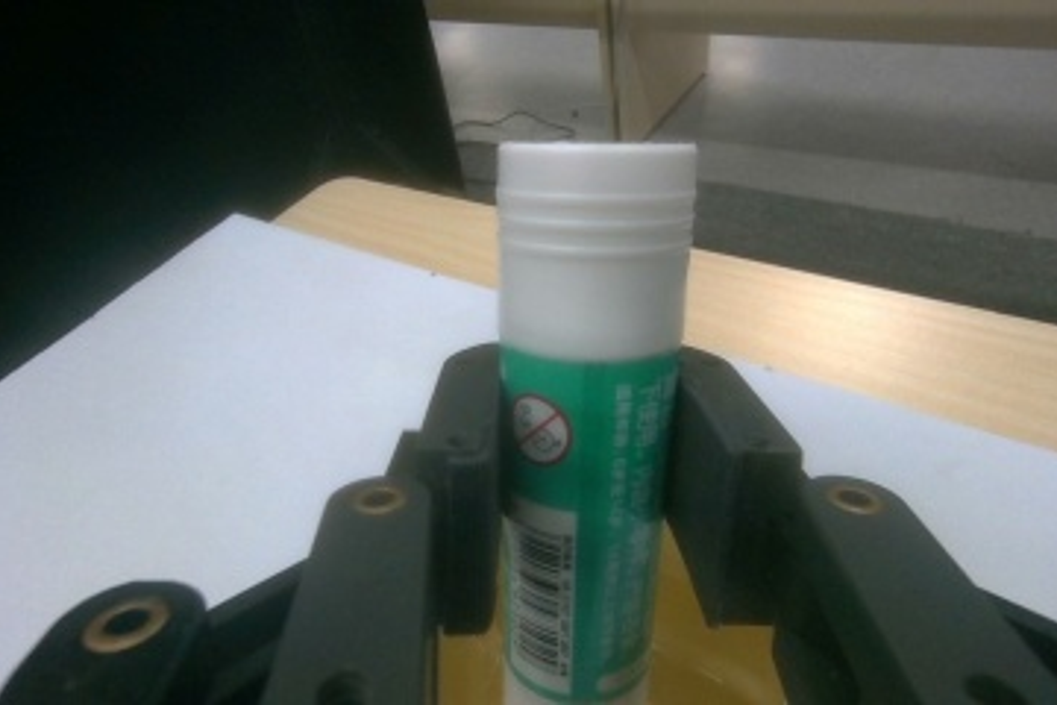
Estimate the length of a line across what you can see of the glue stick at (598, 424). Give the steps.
True span ≈ 2.1 cm
Edge pixels: (512, 424), (667, 424)
Span in the image = 667 − 512 = 155 px
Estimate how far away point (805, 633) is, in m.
0.068
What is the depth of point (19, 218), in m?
0.747
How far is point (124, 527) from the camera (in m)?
0.288
